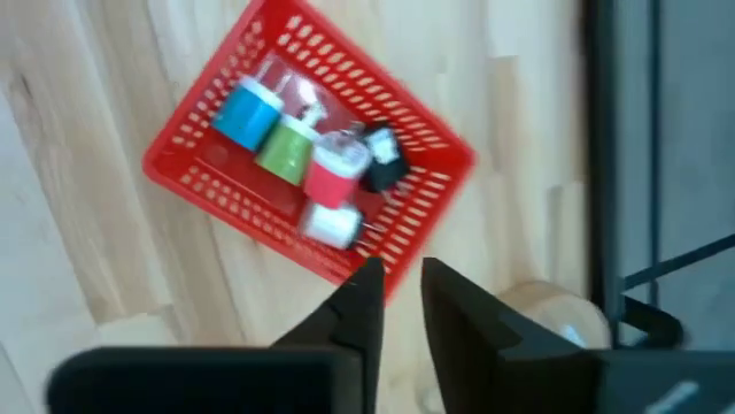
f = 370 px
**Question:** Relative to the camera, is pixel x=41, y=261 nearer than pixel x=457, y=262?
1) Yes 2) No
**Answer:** 1) Yes

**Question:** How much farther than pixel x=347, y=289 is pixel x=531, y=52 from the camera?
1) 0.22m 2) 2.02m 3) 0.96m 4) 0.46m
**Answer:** 1) 0.22m

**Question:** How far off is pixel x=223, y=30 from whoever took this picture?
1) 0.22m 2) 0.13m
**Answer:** 1) 0.22m

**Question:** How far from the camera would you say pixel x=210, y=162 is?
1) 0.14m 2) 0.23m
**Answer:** 2) 0.23m

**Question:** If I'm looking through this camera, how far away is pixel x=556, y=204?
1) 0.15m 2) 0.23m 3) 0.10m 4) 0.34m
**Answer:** 4) 0.34m

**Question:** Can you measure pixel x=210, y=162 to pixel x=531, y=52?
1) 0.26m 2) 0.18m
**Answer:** 1) 0.26m

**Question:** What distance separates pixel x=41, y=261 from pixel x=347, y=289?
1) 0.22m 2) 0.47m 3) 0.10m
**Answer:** 1) 0.22m

